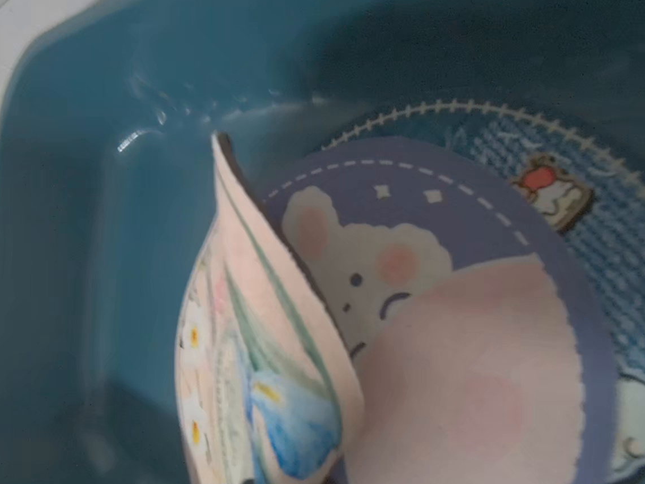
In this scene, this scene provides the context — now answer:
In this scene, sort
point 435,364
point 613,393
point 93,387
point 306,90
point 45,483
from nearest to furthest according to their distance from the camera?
point 613,393 < point 435,364 < point 306,90 < point 45,483 < point 93,387

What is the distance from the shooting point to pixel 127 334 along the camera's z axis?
0.238 meters

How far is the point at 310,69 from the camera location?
0.536ft

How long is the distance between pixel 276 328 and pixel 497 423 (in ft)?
0.310

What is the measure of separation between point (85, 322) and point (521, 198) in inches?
10.18

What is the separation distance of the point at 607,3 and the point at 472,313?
9.1 cm

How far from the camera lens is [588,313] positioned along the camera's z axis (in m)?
0.127

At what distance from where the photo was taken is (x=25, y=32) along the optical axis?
0.234 meters

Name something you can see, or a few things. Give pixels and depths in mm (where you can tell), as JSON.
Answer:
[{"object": "bent cream floral coaster", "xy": [230, 365]}, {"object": "blue coaster", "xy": [641, 280], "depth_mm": 123}, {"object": "purple coaster", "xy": [437, 198], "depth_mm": 152}]

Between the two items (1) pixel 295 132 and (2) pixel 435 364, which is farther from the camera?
(1) pixel 295 132

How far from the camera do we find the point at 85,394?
0.240 m

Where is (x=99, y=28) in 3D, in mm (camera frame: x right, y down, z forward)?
(-95, -84, 159)

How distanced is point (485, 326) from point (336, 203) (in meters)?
0.075

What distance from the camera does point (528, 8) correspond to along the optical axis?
121mm

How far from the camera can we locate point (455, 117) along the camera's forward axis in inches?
5.98

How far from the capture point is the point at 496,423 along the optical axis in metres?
0.135

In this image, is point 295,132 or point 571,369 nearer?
point 571,369

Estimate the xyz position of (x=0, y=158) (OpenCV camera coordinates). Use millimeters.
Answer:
(-180, -43, 200)
